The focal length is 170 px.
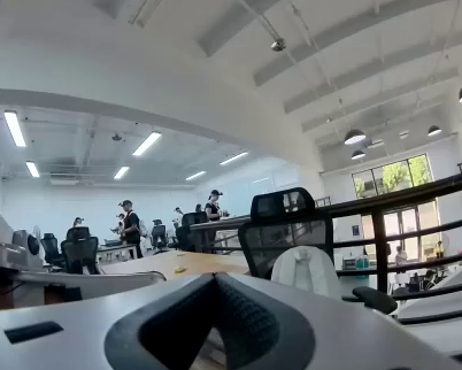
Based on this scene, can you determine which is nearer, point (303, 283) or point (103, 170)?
point (303, 283)

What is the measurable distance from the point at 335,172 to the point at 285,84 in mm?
3558

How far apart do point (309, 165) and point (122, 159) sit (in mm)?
5919

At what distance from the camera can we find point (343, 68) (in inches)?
124.75

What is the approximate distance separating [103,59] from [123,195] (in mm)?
4890

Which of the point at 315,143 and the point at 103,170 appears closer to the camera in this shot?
the point at 103,170

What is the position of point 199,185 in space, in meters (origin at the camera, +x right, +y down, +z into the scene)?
(-1.080, 0.017, 5.868)

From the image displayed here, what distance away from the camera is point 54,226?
137.32 inches

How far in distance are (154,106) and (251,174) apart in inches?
164.25

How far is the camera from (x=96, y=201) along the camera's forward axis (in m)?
4.574

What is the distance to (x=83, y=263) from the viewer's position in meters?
1.645

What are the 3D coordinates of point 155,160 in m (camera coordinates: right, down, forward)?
(-2.456, -0.828, 5.333)

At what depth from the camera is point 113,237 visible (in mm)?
4590

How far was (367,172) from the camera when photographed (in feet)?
16.681

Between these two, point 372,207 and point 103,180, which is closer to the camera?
point 372,207

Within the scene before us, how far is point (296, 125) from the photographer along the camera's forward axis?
521.5 centimetres

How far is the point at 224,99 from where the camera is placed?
2604mm
